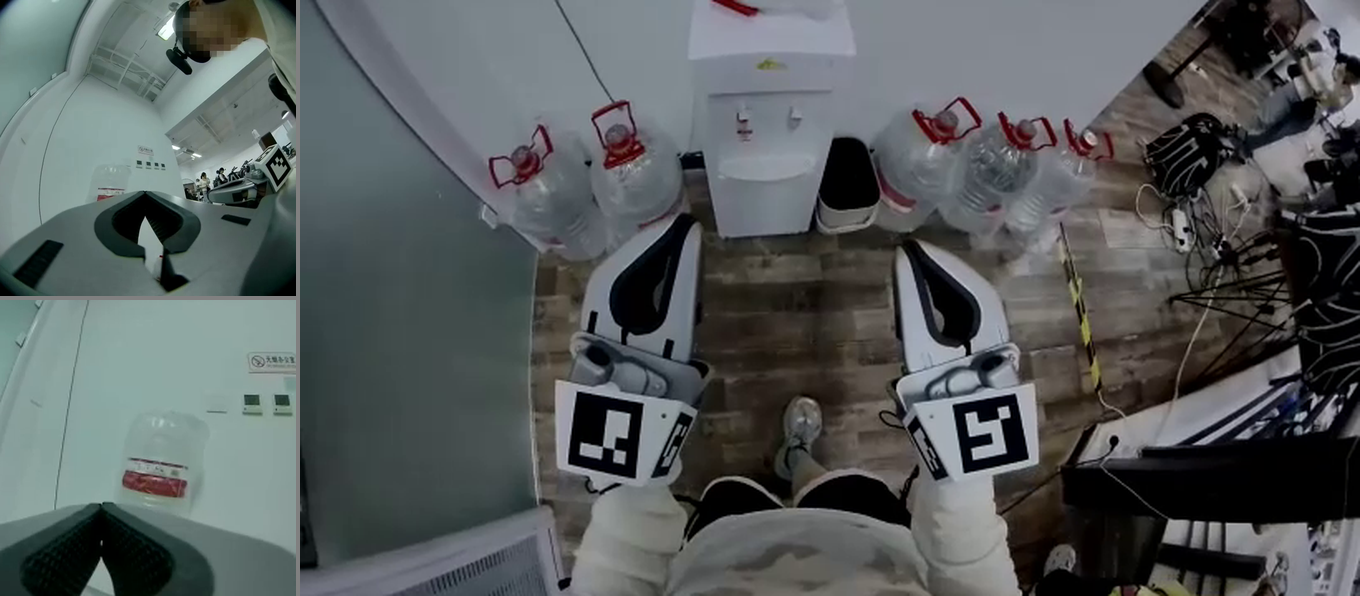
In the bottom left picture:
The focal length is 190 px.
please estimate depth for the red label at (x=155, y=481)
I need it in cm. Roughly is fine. ~63 cm
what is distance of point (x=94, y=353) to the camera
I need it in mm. ~1100 mm
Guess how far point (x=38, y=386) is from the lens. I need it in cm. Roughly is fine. ~105 cm
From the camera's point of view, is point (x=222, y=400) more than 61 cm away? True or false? True
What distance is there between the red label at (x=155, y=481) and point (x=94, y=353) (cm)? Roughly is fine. ~93 cm
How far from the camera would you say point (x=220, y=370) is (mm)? ~913 mm
